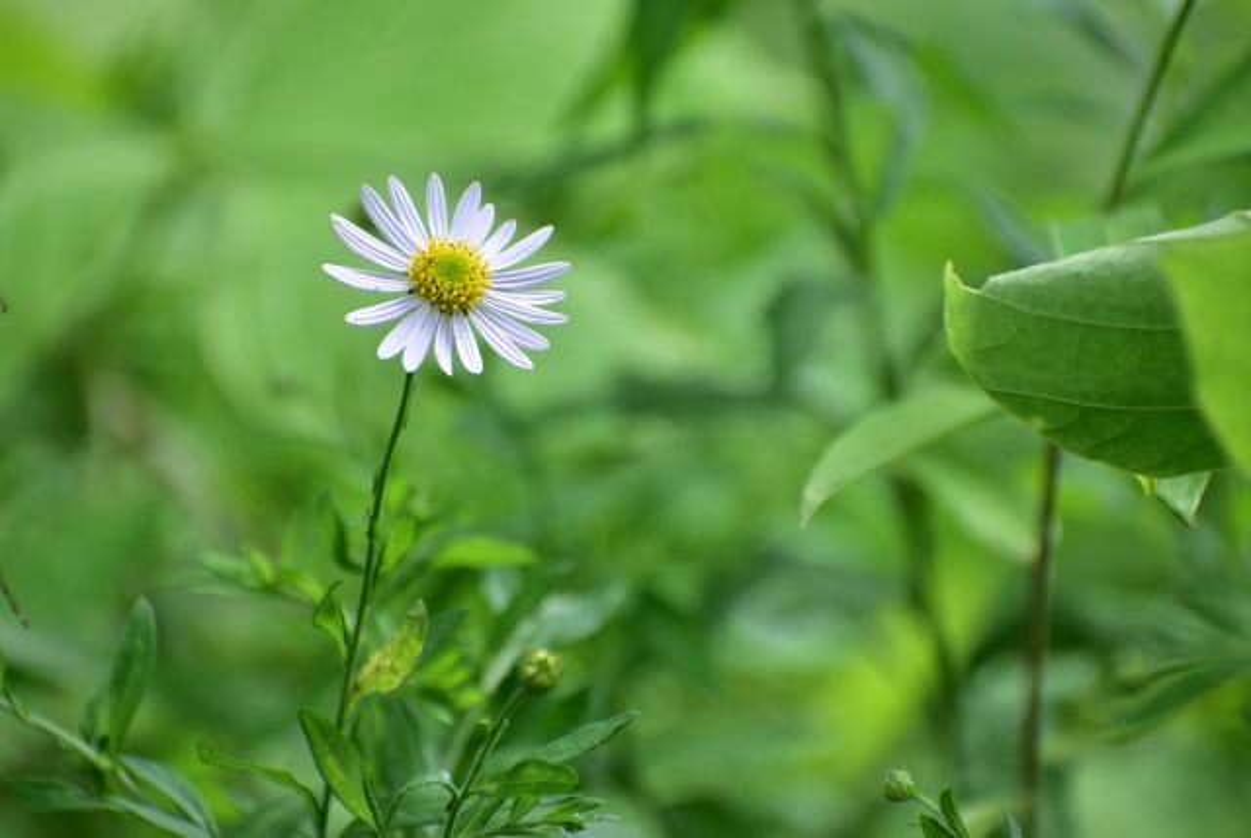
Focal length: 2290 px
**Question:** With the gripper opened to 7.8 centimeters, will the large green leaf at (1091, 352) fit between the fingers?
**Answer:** Yes

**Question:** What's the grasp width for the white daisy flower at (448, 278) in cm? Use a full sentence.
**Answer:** In reality, the white daisy flower at (448, 278) is 3.0 centimeters wide.

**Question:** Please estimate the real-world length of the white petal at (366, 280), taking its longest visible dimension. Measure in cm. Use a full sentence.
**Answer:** The length of the white petal at (366, 280) is about 1.1 centimeters.

